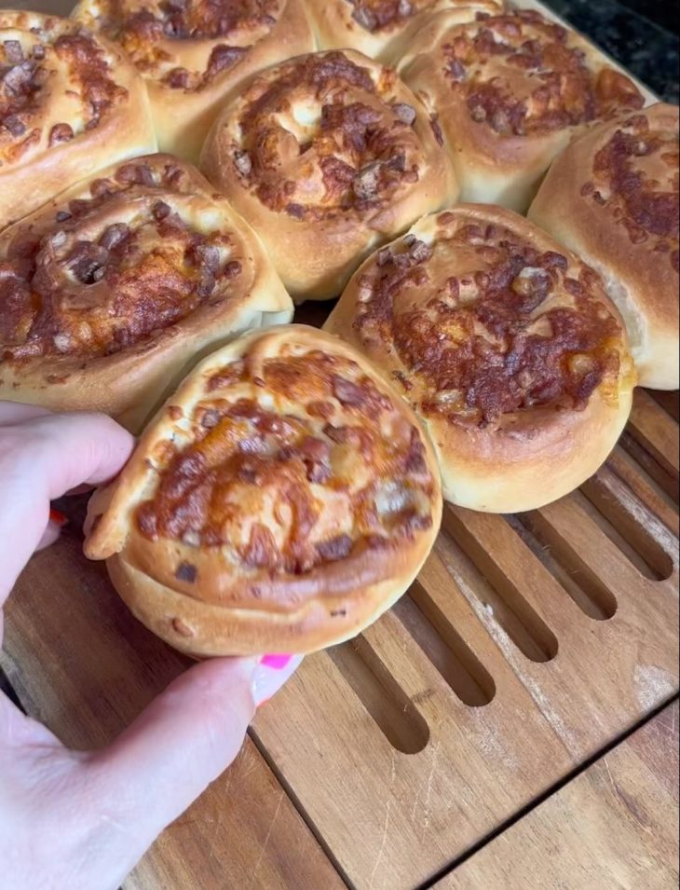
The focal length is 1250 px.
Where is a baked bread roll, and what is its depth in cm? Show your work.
Location: (269, 501)
Endpoints: (129, 605), (403, 401)
Size in the image = sqrt((403 - 129)^2 + (605 - 401)^2) = 342 px
Real size ≈ 9.0 cm
Distance from the camera = focal length * real size / size in the image = 1250 * 9.0 / 342 = 32.9 cm
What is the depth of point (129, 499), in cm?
32.7
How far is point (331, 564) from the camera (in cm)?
32.8
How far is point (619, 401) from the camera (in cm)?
38.0
